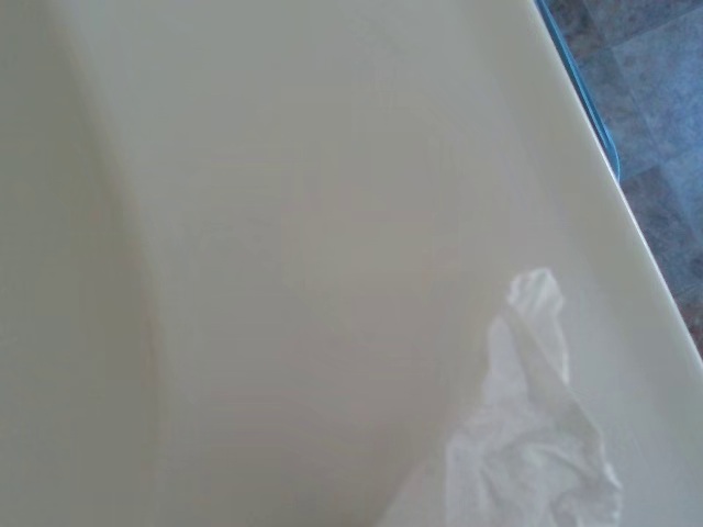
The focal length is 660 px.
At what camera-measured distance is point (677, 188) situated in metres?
1.056

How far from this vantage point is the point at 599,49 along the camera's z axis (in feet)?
3.437

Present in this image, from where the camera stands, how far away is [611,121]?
1046mm

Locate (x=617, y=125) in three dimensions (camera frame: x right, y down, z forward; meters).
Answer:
(0.405, -0.223, 1.046)

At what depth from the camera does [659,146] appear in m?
1.055

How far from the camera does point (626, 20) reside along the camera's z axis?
1.057 metres

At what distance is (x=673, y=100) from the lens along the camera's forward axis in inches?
41.86

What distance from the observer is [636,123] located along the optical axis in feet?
3.449

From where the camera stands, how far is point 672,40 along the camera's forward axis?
1068mm

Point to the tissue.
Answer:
(528,440)

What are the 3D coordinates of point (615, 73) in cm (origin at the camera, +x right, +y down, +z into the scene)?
(40.3, -30.7, 105.0)

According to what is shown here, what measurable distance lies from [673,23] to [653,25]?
37 millimetres
